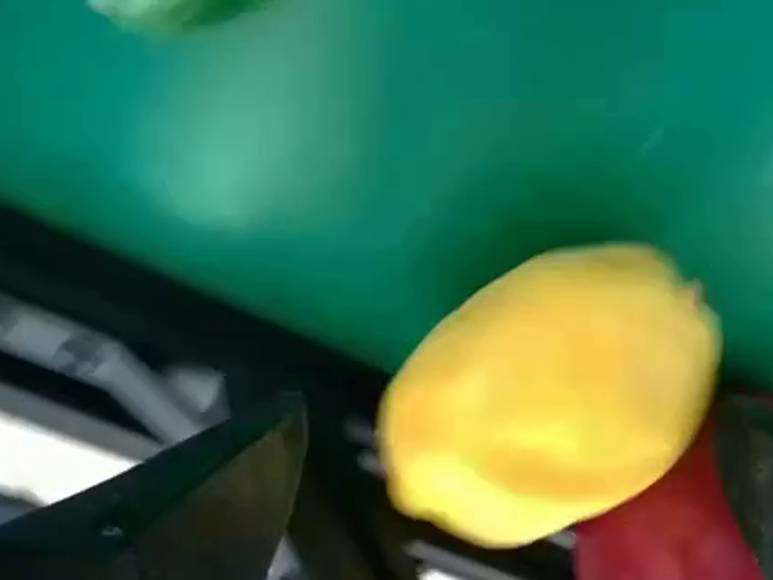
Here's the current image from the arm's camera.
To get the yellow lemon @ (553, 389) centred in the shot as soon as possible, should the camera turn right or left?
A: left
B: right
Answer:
B
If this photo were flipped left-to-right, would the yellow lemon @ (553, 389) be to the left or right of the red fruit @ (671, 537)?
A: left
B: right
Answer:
B
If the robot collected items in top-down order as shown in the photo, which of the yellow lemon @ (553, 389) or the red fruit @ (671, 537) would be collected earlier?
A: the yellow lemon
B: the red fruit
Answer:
A
